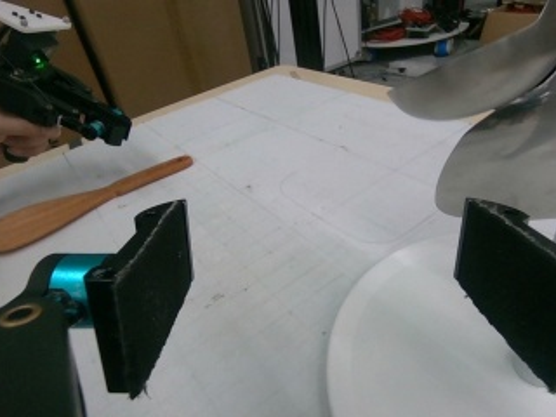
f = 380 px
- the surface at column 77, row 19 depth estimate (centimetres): 173
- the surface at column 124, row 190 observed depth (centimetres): 42
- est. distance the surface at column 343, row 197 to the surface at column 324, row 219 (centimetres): 4
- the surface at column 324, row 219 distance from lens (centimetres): 33
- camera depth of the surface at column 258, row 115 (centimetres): 55
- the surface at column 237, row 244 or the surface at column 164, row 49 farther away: surface at column 164, row 49
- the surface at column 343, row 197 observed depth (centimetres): 35
